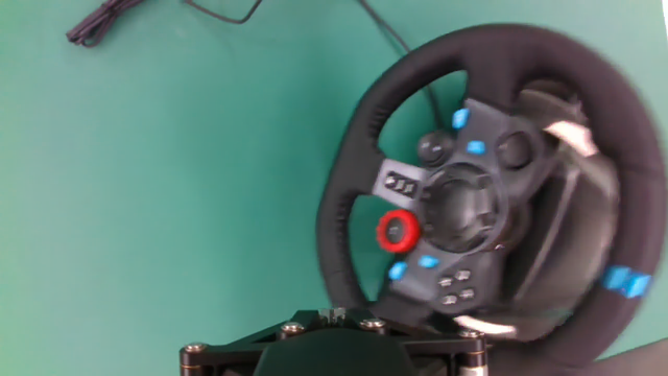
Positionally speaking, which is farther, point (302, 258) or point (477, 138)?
point (302, 258)

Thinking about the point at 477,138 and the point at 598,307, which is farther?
the point at 477,138

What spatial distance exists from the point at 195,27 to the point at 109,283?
30.4 cm

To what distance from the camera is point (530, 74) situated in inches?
12.71

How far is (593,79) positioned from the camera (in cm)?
28.8

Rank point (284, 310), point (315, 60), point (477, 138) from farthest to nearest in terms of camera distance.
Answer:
point (284, 310)
point (315, 60)
point (477, 138)

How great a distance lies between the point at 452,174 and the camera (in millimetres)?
363

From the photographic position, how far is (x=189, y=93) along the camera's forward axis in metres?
0.513

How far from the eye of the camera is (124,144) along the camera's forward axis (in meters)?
0.522

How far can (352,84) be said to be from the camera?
509 millimetres

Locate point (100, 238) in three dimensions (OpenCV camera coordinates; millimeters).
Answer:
(-270, 50, 538)

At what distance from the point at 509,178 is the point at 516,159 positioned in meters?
0.014

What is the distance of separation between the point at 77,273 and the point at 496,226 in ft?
1.529

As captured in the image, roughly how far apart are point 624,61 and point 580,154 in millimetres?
207

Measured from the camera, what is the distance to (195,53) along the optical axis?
0.507 metres

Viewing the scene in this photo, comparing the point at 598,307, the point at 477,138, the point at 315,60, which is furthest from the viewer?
the point at 315,60

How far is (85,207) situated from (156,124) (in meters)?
0.125

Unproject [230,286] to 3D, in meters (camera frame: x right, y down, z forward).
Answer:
(-0.125, 0.106, 0.545)

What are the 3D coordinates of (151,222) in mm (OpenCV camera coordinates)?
(-211, 32, 535)

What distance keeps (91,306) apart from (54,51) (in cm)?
28.7

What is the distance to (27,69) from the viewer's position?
0.512 metres

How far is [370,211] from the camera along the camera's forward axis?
532mm
